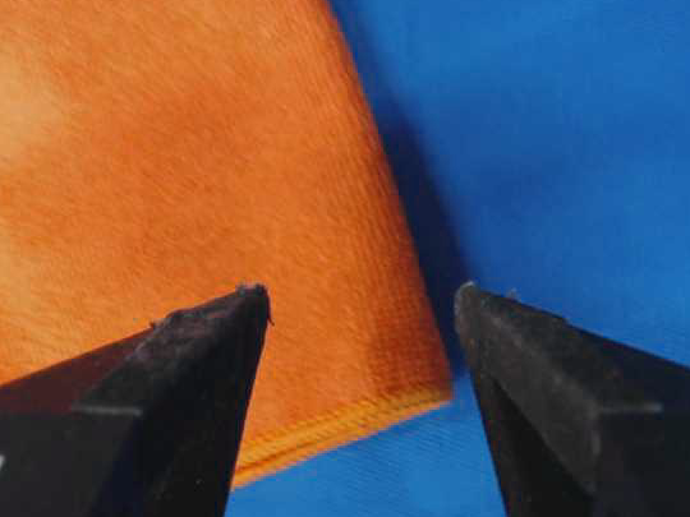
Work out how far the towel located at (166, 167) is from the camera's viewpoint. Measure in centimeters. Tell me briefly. 23.9 cm from the camera.
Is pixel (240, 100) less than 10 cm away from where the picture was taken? no
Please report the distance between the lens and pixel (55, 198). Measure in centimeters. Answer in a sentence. It's 24.5 cm away.
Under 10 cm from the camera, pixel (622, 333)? no
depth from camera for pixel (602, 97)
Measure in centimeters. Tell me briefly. 23.0 cm, roughly.
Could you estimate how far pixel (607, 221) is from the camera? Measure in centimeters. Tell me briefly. 22.5 cm from the camera.
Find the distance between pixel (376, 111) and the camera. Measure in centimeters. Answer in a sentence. It's about 24.0 cm away.
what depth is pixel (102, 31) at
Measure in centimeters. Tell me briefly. Estimated at 24.8 cm.
